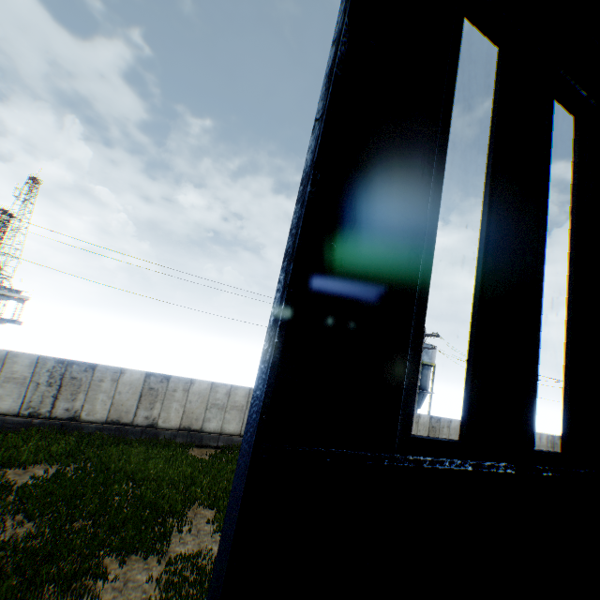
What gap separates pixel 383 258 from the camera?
7.43 ft

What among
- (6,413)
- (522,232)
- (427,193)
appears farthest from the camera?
(6,413)

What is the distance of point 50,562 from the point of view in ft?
22.9

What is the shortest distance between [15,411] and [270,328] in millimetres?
19021

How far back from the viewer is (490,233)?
9.25 ft

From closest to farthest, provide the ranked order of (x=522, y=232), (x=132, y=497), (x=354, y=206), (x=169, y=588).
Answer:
(x=354, y=206), (x=522, y=232), (x=169, y=588), (x=132, y=497)

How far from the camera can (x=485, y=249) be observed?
2807 millimetres

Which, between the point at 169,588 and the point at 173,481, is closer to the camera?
the point at 169,588

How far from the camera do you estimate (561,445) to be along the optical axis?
10.3 feet

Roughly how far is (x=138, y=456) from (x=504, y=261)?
16124 mm

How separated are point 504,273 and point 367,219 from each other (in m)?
1.63

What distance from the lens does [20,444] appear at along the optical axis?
12.9 metres

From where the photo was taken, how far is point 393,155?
2395mm

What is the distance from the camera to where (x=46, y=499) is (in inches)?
390

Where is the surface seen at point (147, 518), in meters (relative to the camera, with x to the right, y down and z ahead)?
(-5.01, 7.20, 9.87)

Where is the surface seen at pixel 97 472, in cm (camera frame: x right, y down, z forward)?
(-812, 695, 1206)

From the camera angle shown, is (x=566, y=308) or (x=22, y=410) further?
(x=22, y=410)

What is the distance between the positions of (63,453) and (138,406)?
12.8ft

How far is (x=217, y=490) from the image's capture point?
40.9ft

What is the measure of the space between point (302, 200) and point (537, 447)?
1618 inches

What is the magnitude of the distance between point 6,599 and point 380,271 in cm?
1005

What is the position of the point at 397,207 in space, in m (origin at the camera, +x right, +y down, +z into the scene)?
(0.77, -0.73, 2.37)
